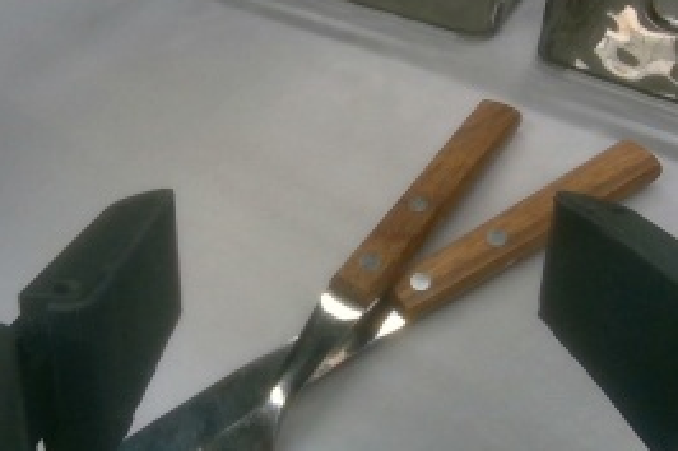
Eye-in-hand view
Tell me whether the wooden handle at pixel <375, 263> is left or right of the knife at pixel <620, 171> in the image.
Left
Is the wooden handle at pixel <375, 263> narrow enough for gripper fingers that max out at 1in? Yes or no?
Yes
For moving the knife at pixel <620, 171> to the wooden handle at pixel <375, 263>, state the direction in the image: up or down.
Down
